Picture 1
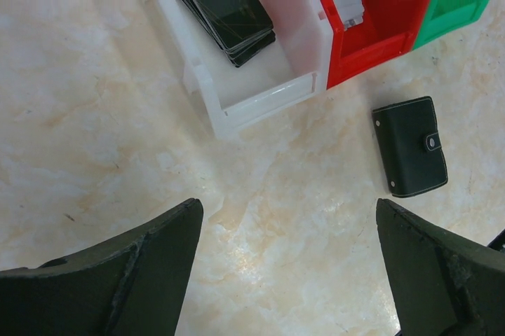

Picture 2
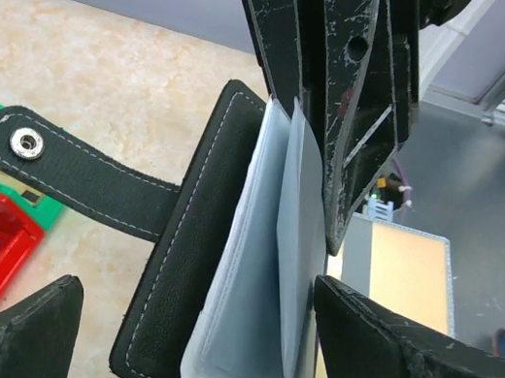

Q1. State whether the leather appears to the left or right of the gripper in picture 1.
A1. right

